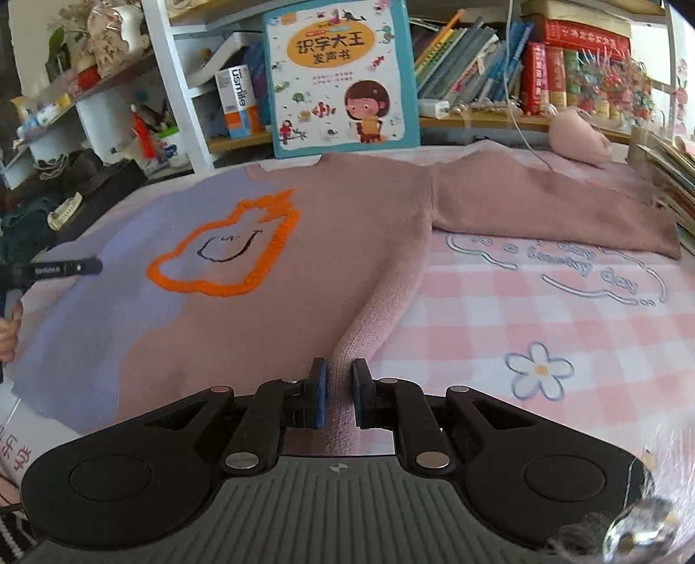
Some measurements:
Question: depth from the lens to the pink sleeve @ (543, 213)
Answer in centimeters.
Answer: 25.6 cm

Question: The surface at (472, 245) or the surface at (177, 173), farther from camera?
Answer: the surface at (177, 173)

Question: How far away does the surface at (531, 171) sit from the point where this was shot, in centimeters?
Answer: 31.3 cm

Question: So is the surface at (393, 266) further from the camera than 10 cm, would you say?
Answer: yes

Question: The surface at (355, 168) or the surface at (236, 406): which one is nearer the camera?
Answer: the surface at (236, 406)

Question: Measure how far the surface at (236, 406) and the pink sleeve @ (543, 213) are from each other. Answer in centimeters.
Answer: 30.2 cm

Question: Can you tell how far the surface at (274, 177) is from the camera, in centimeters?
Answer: 41.4 cm

